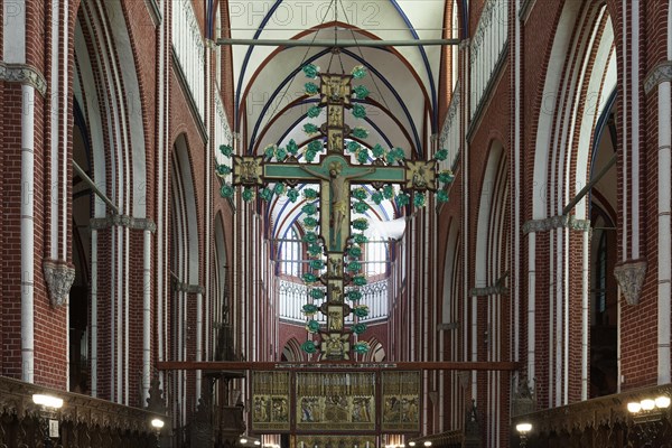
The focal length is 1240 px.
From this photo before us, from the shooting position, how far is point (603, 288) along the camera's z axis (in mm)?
36312

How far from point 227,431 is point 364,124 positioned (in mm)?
26446

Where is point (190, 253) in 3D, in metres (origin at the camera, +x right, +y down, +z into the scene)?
(-3.67, 0.75, 31.33)

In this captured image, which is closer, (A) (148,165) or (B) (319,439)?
(A) (148,165)

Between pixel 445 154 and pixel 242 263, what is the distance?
874 inches

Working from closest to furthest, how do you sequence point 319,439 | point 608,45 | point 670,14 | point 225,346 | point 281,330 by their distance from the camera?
point 670,14 < point 608,45 < point 225,346 < point 319,439 < point 281,330

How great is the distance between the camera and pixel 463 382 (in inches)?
1332

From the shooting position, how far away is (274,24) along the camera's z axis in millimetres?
42156

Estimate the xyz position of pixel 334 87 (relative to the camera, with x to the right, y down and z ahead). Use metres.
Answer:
(-0.03, -2.50, 22.77)

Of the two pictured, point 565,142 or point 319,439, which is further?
point 319,439

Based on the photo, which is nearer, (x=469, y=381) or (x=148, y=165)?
(x=148, y=165)

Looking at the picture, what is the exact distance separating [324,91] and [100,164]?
4.39 m

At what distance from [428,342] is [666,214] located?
30.2 metres

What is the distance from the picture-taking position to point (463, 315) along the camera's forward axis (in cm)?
3359

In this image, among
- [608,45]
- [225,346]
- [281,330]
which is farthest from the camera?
[281,330]

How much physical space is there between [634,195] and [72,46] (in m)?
7.34

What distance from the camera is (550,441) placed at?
67.7 feet

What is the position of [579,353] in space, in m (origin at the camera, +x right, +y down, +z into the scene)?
(4.48, 2.38, 22.78)

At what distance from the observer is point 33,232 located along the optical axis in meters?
14.4

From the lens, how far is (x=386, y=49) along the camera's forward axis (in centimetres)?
4381

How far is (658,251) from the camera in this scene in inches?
565

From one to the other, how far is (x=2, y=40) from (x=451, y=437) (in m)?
21.6

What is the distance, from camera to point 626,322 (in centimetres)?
1555
